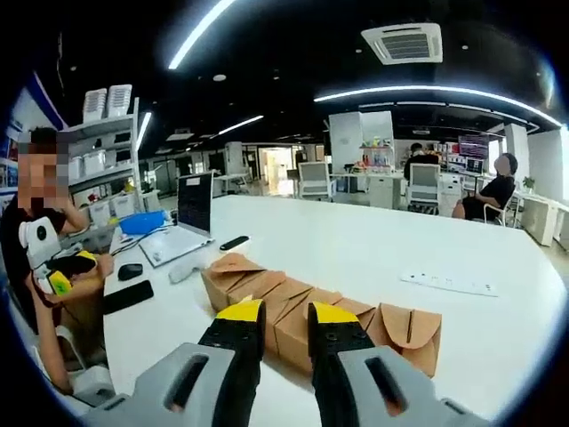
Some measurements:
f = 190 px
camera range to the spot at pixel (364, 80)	8.7ft
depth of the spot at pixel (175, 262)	1.7ft
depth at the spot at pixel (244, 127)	16.7ft
